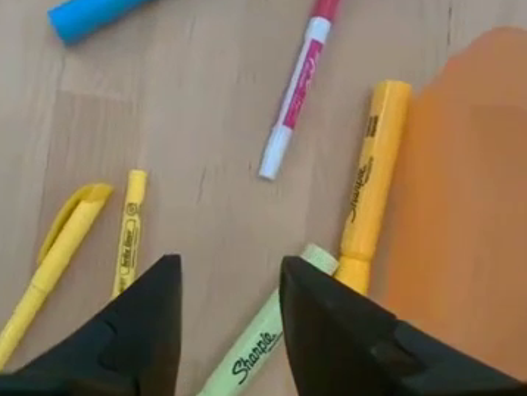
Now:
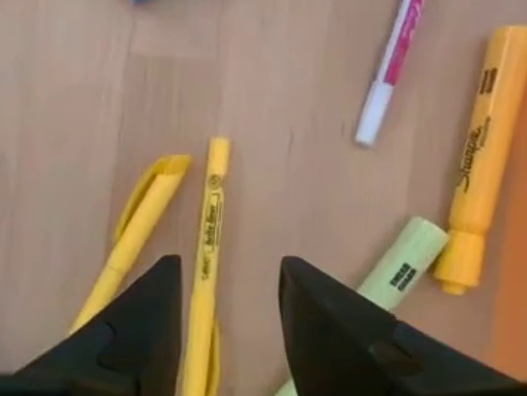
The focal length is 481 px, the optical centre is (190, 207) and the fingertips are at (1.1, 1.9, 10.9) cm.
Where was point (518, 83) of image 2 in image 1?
[396, 128]
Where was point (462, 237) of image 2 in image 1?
[351, 263]
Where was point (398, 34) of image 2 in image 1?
[295, 84]
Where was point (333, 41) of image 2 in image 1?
[241, 88]
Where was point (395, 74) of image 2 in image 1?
[293, 118]
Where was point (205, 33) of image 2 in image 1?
[128, 77]
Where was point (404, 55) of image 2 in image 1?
[301, 101]
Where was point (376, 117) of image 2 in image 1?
[277, 155]
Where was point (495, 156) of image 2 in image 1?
[378, 192]
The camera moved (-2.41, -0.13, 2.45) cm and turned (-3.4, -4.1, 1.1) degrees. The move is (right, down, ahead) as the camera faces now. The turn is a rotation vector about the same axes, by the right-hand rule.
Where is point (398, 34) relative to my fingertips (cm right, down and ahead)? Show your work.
Same point in image 1: (295, 84)
Lens distortion: small
Corrected for the turn = (295, 84) rotated by (3.4, 4.1, -1.1) degrees = (331, 48)
Parallax in x = 331 - 398 = -67 px
Pixels from centre = 331 - 190 = 141 px
Depth = (focal length · move right - pixels from centre · move ahead) / parallax = (481 · (-2.41) - 141 · 2.45) / (-67) = (-1159.21 - 345.45) / (-67) = -1504.66 / (-67) = 22.5 cm
Right of the camera = (x - centre x) · depth / focal length = (398 - 190) · 22.5 / 481 = 9.7 cm
Down from the camera = (y - centre y) · depth / focal length = (34 - 207) · 22.5 / 481 = -8.1 cm
From the fingertips = (right, down, depth) - fingertips = (9.7, -8.1, 22.5) - (1.1, 1.9, 10.9) = (8.6, -10.0, 11.6) cm
Would the fingertips close on that exact spot? no
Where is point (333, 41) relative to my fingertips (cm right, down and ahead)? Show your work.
Same point in image 1: (241, 88)
Lens distortion: small
Corrected for the turn = (241, 88) rotated by (3.4, 4.1, -1.1) degrees = (275, 54)
Parallax in x = 275 - 333 = -58 px
Pixels from centre = 275 - 190 = 85 px
Depth = (focal length · move right - pixels from centre · move ahead) / parallax = (481 · (-2.41) - 85 · 2.45) / (-58) = (-1159.21 - 208.25) / (-58) = -1367.46 / (-58) = 23.6 cm
Right of the camera = (x - centre x) · depth / focal length = (333 - 190) · 23.6 / 481 = 7.0 cm
Down from the camera = (y - centre y) · depth / focal length = (41 - 207) · 23.6 / 481 = -8.1 cm
From the fingertips = (right, down, depth) - fingertips = (7.0, -8.1, 23.6) - (1.1, 1.9, 10.9) = (5.9, -10.0, 12.7) cm
Would the fingertips close on that exact spot? no
